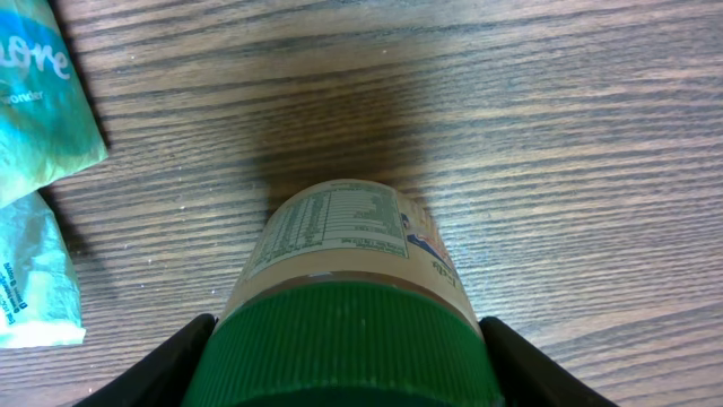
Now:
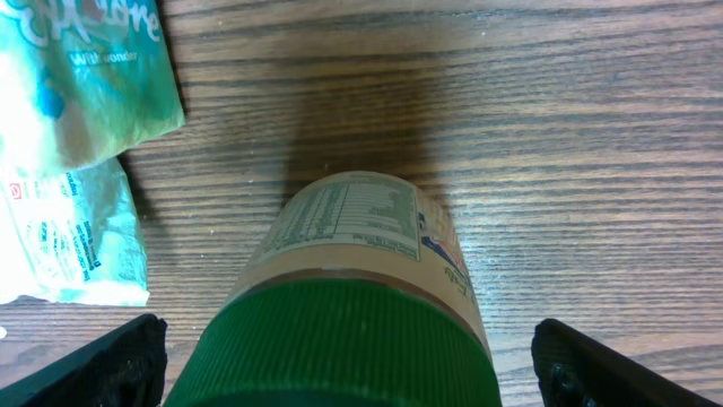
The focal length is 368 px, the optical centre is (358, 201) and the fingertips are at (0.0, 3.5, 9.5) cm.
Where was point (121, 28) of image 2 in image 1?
[22, 69]
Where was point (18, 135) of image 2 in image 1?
out of view
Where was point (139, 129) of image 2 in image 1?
[52, 166]
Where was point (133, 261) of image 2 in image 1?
[64, 299]
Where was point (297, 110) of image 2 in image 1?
[220, 134]
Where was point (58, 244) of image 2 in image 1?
out of view
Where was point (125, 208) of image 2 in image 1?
[53, 246]
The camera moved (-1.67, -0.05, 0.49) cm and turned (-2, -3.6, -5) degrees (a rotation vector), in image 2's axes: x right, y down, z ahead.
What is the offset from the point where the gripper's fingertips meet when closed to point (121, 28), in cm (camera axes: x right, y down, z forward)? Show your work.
Same point in image 1: (22, 69)
Lens distortion: small
With the camera's turn undone = (22, 69) rotated by (2, 3.6, 5) degrees = (70, 35)
Shift in x = 70 − 121 = -51 px
Pixels from centre = 70 − 358 = -288 px
Depth = (focal length × move right − pixels from centre × move ahead) / shift = (368 × (-1.67) − (-288) × 0.49) / (-51) = (-614.56 − (-141.12)) / (-51) = -473.44 / (-51) = 9.3 cm
Right of the camera = (x − centre x) × depth / focal length = (121 − 358) × 9.3 / 368 = -6.0 cm
Down from the camera = (y − centre y) × depth / focal length = (28 − 201) × 9.3 / 368 = -4.4 cm
Offset = (right, down, depth) − fingertips = (-6.0, -4.4, 9.3) − (0.0, 3.5, 9.5) = (-6.0, -7.9, -0.2) cm
If I closed now, would that point be between the fingertips? no
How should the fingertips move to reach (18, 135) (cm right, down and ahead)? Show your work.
Same point in image 1: out of view, so can't triangulate
Depth ≈ 7.5 cm
Right of the camera = (x − centre x) × depth / focal length = (18 − 358) × 7.5 / 368 = -6.9 cm
Down from the camera = (y − centre y) × depth / focal length = (135 − 201) × 7.5 / 368 = -1.3 cm
Offset = (right, down, depth) − fingertips = (-6.9, -1.3, 7.5) − (0.0, 3.5, 9.5) = (-6.9, -4.8, -2.0) cm
If I closed now, would that point be between the fingertips? no
